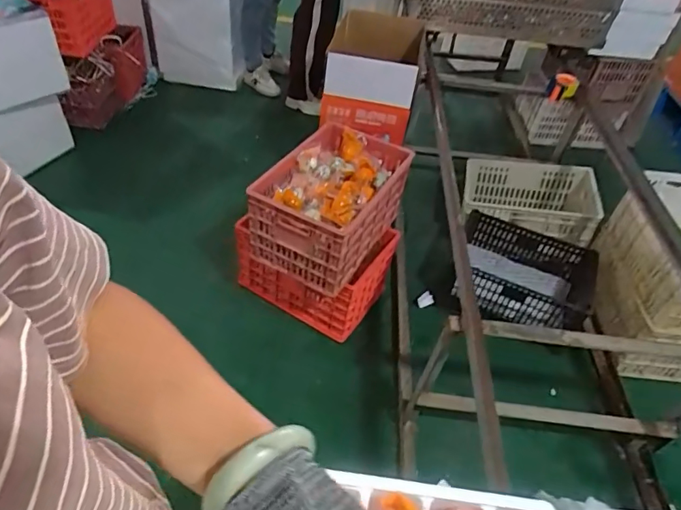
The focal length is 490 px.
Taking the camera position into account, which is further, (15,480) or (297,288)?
(297,288)

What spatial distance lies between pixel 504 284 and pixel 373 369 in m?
0.521

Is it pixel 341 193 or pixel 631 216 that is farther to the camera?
pixel 631 216

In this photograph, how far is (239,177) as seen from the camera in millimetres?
2088

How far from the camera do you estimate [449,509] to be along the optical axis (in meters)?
0.451

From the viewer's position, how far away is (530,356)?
1.710m

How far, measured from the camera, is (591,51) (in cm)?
218.9

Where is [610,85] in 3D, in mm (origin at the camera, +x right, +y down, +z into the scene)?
(1309, -821, 2454)

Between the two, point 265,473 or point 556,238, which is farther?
point 556,238

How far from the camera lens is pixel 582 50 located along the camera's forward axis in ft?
7.105

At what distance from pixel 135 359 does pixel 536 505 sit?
0.380 metres

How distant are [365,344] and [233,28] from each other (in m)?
1.951

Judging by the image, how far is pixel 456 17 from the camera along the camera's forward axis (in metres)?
2.123

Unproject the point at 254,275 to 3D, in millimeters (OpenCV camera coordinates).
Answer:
(-302, 74, 1690)

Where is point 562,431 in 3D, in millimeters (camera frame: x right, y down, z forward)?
(685, 550, 1549)

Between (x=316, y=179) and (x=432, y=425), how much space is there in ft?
2.694

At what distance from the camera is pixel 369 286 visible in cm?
159.9

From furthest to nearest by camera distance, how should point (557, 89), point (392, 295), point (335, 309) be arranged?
point (557, 89), point (392, 295), point (335, 309)

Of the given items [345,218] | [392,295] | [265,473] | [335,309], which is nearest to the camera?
[265,473]

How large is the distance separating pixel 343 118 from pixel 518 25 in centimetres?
91.0

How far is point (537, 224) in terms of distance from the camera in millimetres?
1882

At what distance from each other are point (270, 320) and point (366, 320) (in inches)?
13.72

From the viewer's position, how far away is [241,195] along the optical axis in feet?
6.592
